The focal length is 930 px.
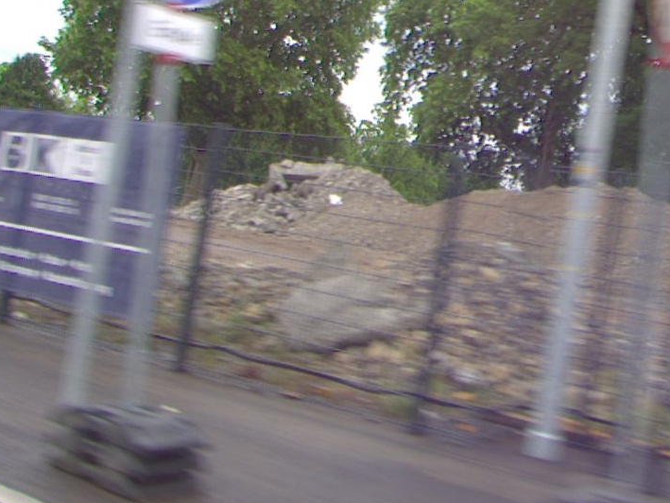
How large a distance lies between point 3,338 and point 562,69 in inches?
1441

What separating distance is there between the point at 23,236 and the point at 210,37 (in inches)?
212

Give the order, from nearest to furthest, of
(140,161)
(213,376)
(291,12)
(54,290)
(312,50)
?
(213,376)
(140,161)
(54,290)
(291,12)
(312,50)

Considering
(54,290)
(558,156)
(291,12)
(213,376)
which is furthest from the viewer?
(291,12)

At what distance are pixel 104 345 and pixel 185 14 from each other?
5348mm

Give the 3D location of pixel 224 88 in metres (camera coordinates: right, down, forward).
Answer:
(-6.96, -10.34, 64.24)

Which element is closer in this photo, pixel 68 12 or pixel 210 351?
pixel 210 351

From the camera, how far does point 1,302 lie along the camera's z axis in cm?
1021

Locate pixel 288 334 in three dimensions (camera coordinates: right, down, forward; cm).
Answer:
(-42, 79, 964)

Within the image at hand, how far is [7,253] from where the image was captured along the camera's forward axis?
10.1 m

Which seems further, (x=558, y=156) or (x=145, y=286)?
(x=558, y=156)

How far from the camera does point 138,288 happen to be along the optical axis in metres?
8.88

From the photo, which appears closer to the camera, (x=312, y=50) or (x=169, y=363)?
(x=169, y=363)

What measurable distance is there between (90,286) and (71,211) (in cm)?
74

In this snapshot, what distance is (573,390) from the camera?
6943mm

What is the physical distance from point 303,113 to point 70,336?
58585 millimetres

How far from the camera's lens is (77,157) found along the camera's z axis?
952 centimetres

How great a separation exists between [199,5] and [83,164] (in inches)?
184

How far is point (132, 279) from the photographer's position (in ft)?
29.3

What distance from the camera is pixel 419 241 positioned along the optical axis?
2783cm

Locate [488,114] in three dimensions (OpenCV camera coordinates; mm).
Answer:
(9113, -7878, 55089)

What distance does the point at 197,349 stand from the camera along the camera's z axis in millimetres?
10041

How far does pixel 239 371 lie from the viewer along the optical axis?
347 inches
